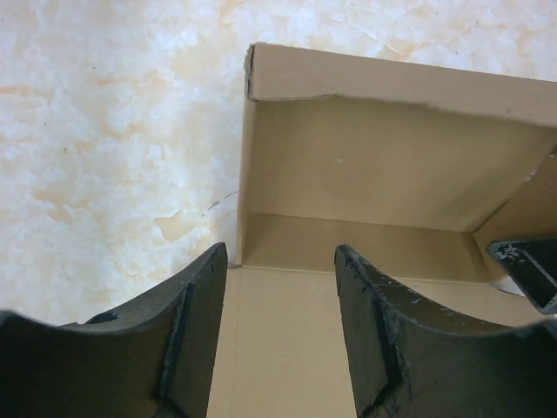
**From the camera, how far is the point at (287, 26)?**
About 37.6 cm

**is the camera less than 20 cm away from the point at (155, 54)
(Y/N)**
N

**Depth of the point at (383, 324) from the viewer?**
About 8.2 cm

